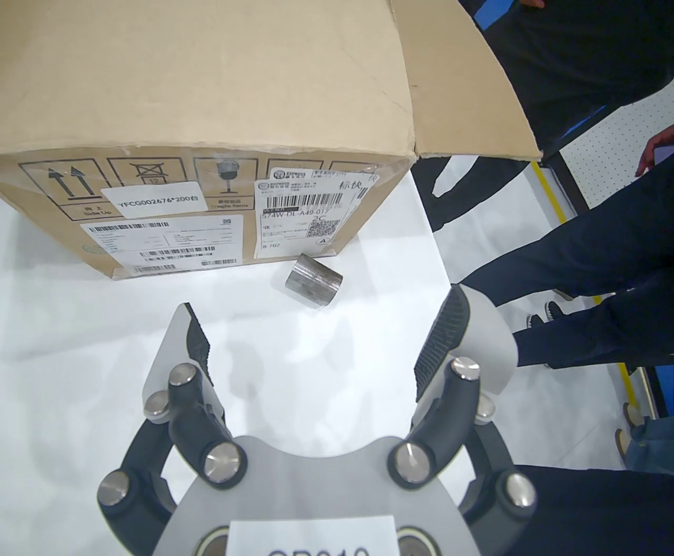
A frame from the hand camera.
Operator: Can you measure point (243, 72) to the short steel cylinder at (314, 286)? Don't use digits.
Robot: Seventeen centimetres
Operator: Which of point (218, 45) and the short steel cylinder at (314, 286) is at the greater distance from the camera?
Robot: The short steel cylinder at (314, 286)
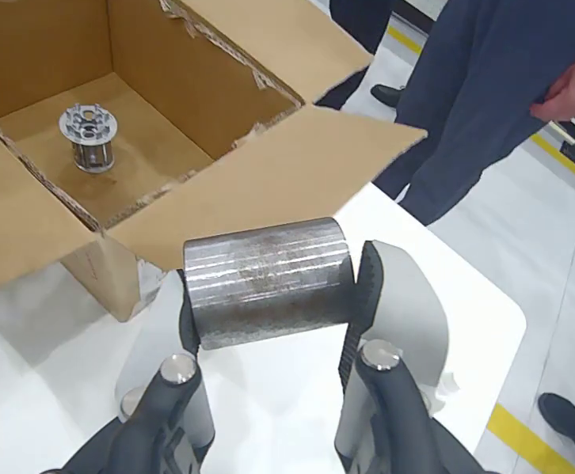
Operator: Can you measure point (74, 218) to the dull grey metal cylinder at (260, 282)? Don't use digits.
Robot: Eighteen centimetres
Operator: Which of point (43, 96) and the dull grey metal cylinder at (260, 282) is at the greater distance from the camera?
Robot: Point (43, 96)
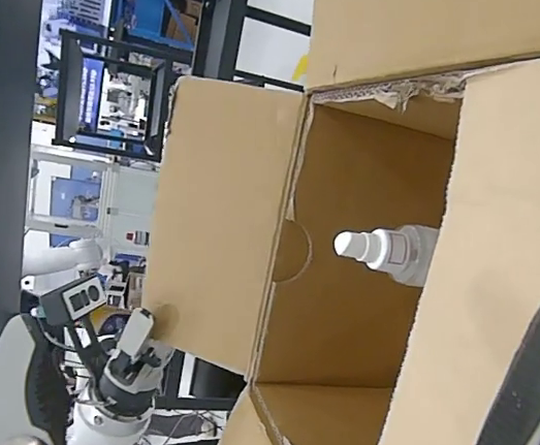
Operator: Can you measure point (184, 325) to the bottle at (389, 247)? Don't use digits.
Robot: Twenty centimetres
Operator: Which of point (399, 218) and the bottle at (389, 247) is at the greater distance from the camera?
Robot: Point (399, 218)
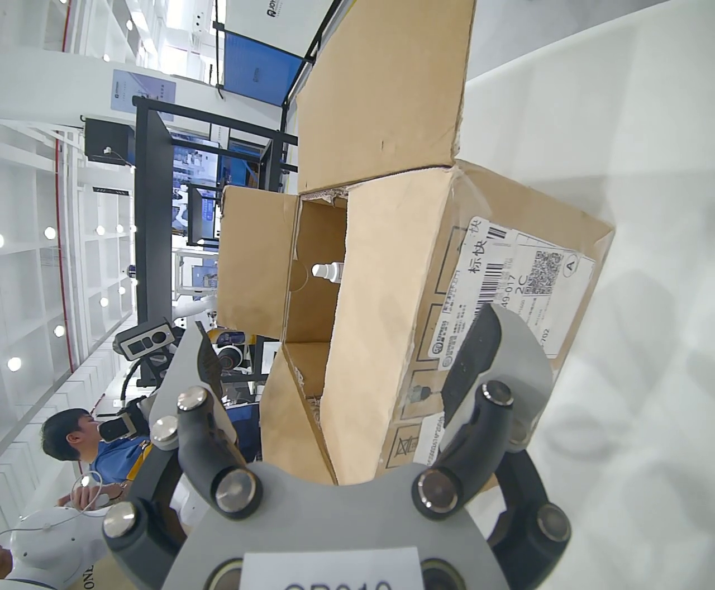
Operator: Can you measure the box at (391, 251) to the bottle at (328, 272)? Don't use digits.
Robot: Twenty centimetres
Operator: Which of the bottle at (328, 272) and point (100, 69) is at the greater distance from the camera?
Robot: Point (100, 69)
